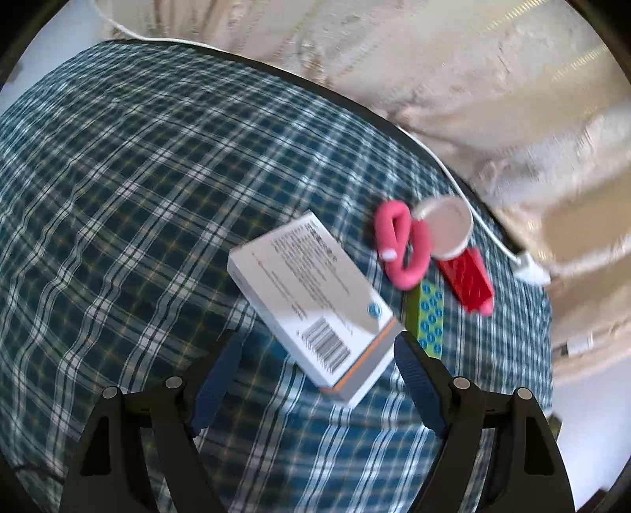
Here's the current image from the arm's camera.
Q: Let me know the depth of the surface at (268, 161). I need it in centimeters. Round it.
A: It's 18 cm away.
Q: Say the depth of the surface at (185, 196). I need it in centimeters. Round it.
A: That's 14 cm.
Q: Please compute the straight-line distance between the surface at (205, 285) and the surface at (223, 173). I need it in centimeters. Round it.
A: They're about 9 cm apart.
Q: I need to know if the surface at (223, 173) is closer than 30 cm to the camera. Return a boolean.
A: true
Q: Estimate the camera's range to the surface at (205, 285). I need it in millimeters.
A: It's 126 mm away.
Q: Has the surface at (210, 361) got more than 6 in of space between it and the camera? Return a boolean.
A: false
